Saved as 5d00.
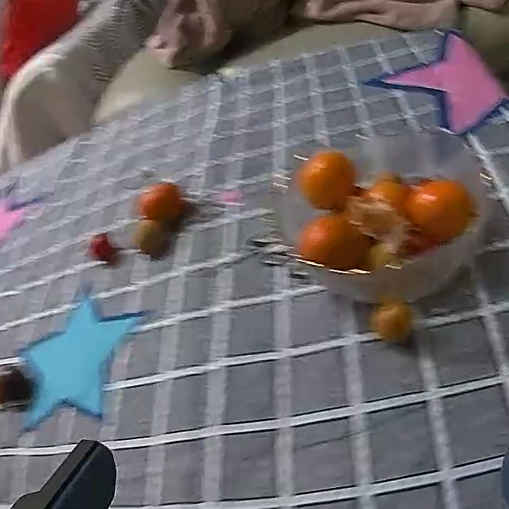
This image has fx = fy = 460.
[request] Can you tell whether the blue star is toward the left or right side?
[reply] left
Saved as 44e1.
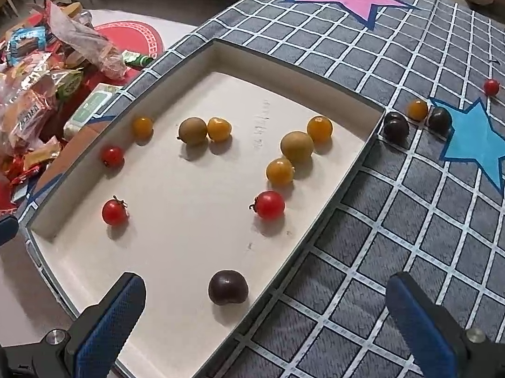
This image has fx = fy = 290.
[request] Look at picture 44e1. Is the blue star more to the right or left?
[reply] right
